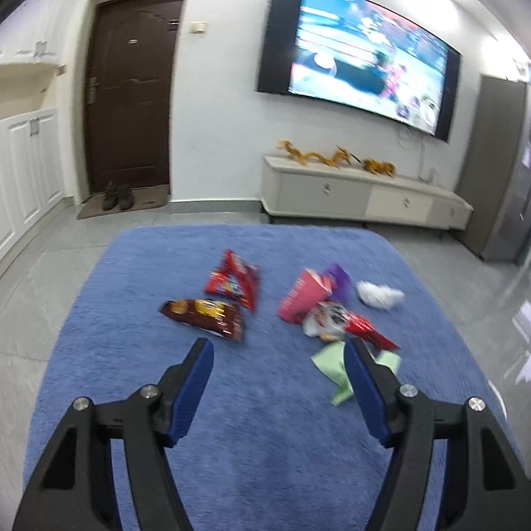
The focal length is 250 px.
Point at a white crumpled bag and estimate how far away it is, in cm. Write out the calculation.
Pixel: (378, 294)
Endpoints: (376, 309), (381, 284)
Apparent span = sqrt((381 - 376)^2 + (309 - 284)^2) = 25 px
Real span: about 3.6 cm
Depth = focal length * real span / apparent span = 250 * 3.6 / 25 = 36.0 cm
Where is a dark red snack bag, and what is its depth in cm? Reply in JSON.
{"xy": [204, 316], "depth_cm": 26.8}
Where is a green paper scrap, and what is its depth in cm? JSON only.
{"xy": [333, 365], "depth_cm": 25.9}
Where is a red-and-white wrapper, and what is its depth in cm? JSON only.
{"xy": [344, 322], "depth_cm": 27.0}
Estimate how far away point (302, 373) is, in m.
0.258
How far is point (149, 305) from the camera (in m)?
0.304
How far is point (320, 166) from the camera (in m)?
1.392
